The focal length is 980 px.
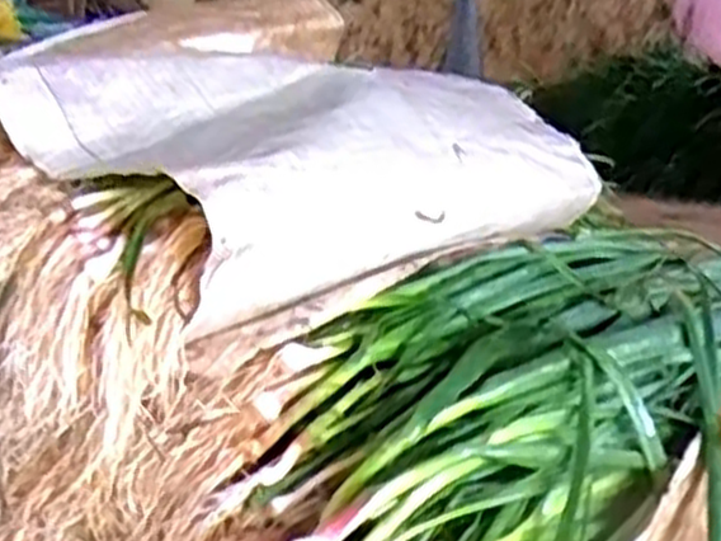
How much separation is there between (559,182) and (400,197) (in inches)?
12.13

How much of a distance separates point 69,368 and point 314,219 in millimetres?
189

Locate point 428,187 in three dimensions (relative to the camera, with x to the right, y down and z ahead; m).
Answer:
(0.054, -0.067, 0.788)

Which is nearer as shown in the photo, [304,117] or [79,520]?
[79,520]

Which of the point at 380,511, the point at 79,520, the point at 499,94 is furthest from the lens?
the point at 499,94

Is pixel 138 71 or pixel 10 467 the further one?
pixel 138 71

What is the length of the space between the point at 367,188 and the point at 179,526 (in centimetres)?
28.4

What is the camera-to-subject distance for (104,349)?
0.59 metres

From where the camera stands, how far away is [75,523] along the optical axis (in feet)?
1.90

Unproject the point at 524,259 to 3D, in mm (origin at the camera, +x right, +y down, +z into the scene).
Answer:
(123, -8, 740)

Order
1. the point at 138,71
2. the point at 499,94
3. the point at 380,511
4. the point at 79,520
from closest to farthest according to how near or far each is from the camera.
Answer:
the point at 380,511
the point at 79,520
the point at 138,71
the point at 499,94

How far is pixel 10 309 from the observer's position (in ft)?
1.99

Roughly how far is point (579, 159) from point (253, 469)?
60.4cm

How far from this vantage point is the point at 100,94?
71.2 centimetres

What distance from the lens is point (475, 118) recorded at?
904 millimetres

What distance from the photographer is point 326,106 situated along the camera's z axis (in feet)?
2.52

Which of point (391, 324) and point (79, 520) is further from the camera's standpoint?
point (391, 324)

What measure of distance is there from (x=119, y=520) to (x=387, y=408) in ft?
0.58

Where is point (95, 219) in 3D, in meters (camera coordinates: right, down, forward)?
(-0.174, -0.034, 0.637)

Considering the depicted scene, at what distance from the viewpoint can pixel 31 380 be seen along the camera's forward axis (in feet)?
1.93

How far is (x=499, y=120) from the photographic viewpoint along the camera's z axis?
3.113 feet

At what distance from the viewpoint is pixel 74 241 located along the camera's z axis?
2.043 feet

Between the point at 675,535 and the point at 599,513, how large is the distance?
5.3 cm
